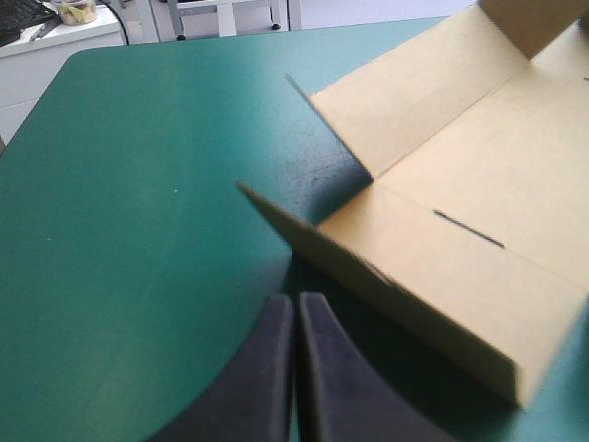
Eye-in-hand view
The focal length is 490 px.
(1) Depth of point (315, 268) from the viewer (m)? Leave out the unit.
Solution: 0.367
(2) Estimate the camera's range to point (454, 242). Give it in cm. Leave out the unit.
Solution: 36.7
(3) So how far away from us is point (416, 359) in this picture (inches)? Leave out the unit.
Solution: 12.3
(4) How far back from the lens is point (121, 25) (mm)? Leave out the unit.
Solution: 1299
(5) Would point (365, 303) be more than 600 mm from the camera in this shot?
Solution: no
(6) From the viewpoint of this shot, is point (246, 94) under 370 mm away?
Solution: no
